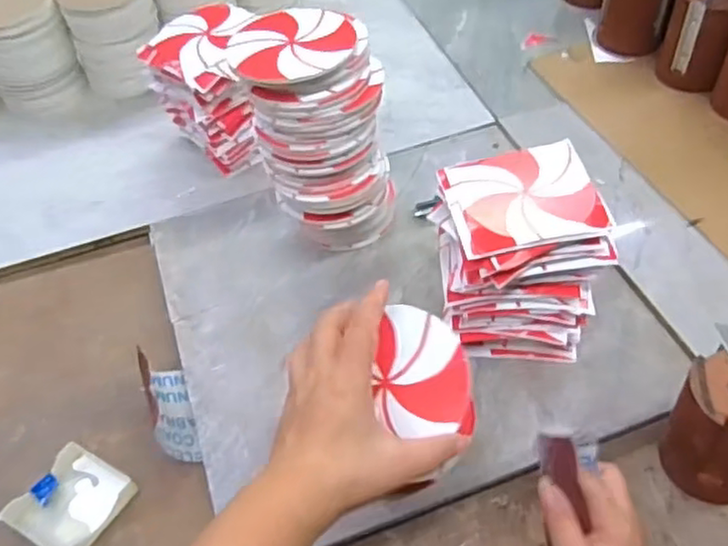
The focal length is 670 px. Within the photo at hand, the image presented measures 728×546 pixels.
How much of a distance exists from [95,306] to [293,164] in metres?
0.26

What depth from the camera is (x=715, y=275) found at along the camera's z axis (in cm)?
59.3

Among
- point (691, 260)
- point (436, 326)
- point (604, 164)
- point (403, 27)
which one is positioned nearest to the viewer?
point (436, 326)

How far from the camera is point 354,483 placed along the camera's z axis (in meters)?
0.34

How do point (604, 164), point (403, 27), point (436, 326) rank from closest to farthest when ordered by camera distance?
point (436, 326) → point (604, 164) → point (403, 27)

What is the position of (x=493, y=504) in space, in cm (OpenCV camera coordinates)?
(9.9, 17.7, 49.3)

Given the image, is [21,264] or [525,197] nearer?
[525,197]

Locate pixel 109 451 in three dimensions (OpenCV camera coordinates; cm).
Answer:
(-21.1, 14.9, 56.1)

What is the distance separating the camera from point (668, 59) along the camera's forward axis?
783 millimetres

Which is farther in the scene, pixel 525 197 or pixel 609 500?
pixel 525 197

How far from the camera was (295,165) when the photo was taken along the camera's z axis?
0.57 m

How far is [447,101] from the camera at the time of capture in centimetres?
81.7

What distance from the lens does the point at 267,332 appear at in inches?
23.91

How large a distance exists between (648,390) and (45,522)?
485 millimetres

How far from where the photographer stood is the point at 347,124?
545 millimetres

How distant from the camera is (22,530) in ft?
1.69

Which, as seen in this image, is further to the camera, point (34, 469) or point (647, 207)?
point (647, 207)

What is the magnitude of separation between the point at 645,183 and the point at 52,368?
1.948 feet

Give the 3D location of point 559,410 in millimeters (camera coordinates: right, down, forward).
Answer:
(156, 109, 519)

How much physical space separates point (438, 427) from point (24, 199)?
590mm

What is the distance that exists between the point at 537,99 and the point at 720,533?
519mm

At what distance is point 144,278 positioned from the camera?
690 mm

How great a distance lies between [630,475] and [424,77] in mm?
546
